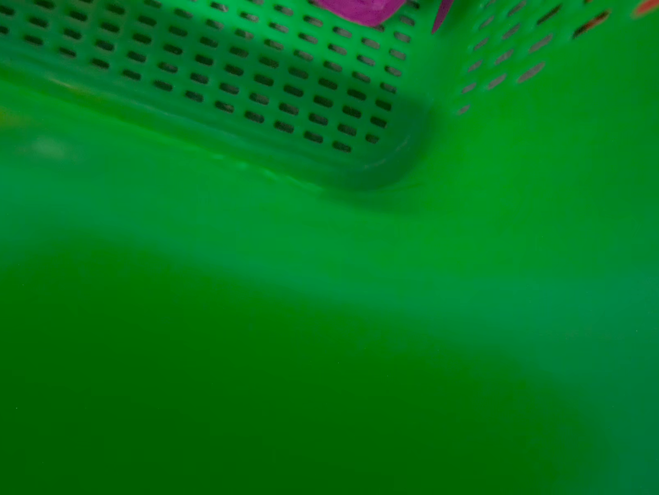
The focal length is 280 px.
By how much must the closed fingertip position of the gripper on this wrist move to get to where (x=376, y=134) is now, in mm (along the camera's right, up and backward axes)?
(16, 91, -14)

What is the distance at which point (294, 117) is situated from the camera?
108mm

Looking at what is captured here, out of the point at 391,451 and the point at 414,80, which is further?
the point at 414,80

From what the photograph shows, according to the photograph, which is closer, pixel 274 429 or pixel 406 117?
pixel 274 429

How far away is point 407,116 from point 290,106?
0.047 m

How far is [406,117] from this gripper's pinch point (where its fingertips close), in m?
0.102

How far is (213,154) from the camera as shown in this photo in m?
0.104

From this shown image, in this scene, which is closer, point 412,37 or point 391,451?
point 391,451

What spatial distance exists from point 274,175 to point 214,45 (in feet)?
0.183

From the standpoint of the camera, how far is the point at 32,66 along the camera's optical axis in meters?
0.103

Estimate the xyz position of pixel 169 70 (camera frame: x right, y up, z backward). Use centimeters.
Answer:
(-6.3, 6.5, -10.9)

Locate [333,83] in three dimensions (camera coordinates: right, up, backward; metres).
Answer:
(0.002, 0.061, -0.109)

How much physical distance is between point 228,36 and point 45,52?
2.64 inches

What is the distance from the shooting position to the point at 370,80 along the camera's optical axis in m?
0.110

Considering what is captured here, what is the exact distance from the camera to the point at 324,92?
108 mm

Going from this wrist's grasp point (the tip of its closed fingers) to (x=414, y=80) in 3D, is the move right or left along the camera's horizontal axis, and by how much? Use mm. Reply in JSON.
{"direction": "right", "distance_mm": 32}

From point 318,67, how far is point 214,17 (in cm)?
4.4

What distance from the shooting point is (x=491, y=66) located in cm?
8.5

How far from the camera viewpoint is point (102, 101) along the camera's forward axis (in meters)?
0.104

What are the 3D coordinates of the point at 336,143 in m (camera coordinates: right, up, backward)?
(0.003, 0.039, -0.110)

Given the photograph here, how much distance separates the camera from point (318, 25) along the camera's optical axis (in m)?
0.111

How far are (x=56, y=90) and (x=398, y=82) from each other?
129 mm

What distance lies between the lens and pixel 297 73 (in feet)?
0.362
